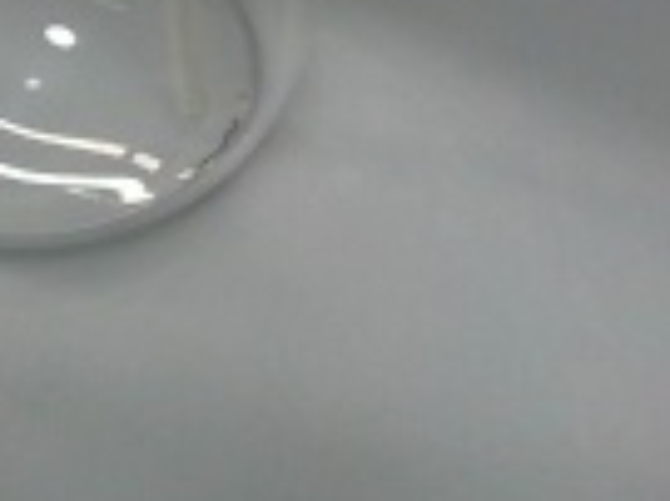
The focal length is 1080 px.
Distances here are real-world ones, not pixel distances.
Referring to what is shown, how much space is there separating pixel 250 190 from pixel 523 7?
0.140ft

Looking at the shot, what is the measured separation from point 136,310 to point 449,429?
0.03m

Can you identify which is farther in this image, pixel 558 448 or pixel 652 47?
pixel 652 47

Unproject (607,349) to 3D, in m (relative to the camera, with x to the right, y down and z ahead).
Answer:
(0.027, 0.010, 0.114)

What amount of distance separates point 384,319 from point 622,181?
0.107ft

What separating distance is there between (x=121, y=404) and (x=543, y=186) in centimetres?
5.2

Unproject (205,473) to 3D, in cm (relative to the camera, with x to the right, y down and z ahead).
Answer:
(-1.2, 2.1, 10.0)

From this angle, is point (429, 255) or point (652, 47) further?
point (652, 47)

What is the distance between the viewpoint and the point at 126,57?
12.4 centimetres

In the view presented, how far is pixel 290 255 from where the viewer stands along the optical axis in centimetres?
11.4

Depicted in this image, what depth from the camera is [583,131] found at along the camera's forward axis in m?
0.13

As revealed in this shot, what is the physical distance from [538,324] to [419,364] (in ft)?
0.04

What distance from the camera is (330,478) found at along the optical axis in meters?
0.10

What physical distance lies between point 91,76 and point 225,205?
0.074ft

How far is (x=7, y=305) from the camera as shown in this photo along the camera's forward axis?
106 mm

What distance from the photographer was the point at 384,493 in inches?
4.01

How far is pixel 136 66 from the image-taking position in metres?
0.12

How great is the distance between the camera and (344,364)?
0.356 feet

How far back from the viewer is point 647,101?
13.2 cm

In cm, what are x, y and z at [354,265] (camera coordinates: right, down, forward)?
(0.2, 0.2, 11.5)
